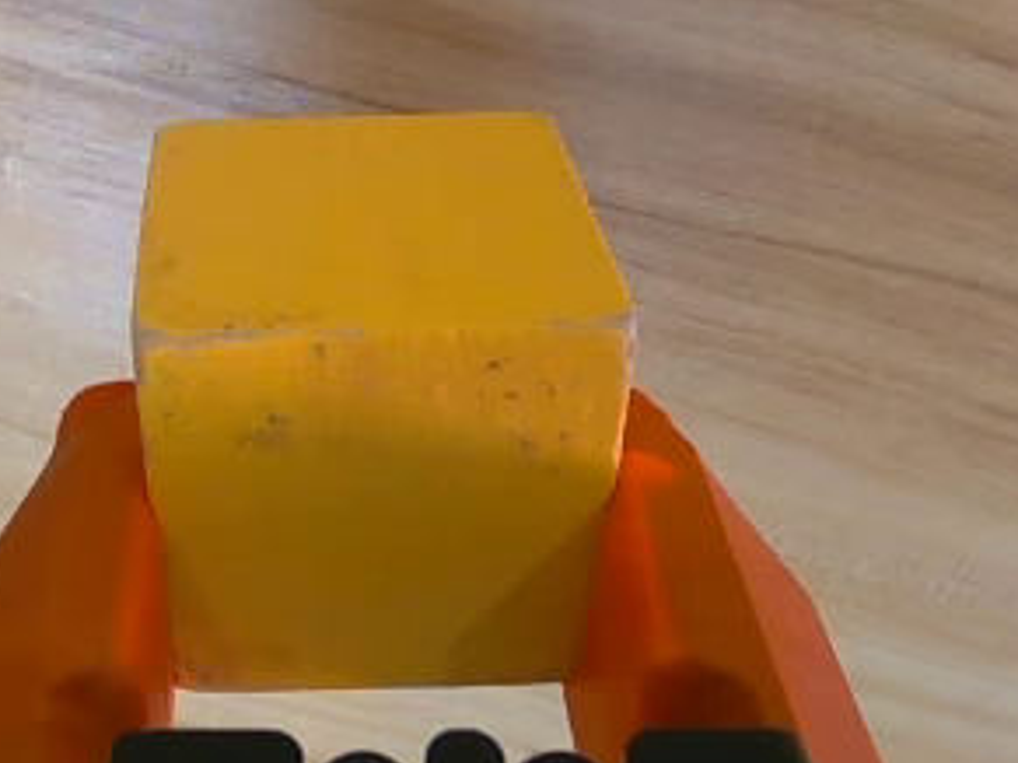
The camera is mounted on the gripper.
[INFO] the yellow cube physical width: 3.9 cm
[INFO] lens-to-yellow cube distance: 11.0 cm
